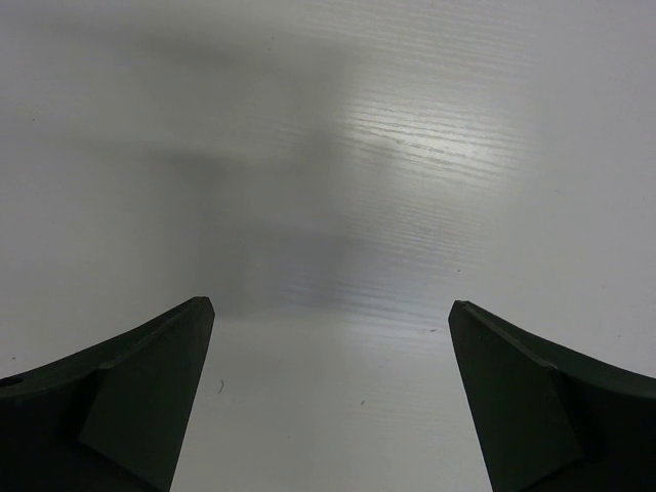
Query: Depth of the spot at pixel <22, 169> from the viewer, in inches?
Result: 8in
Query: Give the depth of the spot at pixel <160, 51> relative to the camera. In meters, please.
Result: 0.19m
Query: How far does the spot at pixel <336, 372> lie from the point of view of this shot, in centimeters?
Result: 25cm
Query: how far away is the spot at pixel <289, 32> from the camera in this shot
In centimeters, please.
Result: 19cm
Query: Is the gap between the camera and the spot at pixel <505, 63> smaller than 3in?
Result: no
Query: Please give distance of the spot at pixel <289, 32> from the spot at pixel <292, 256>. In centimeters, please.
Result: 11cm
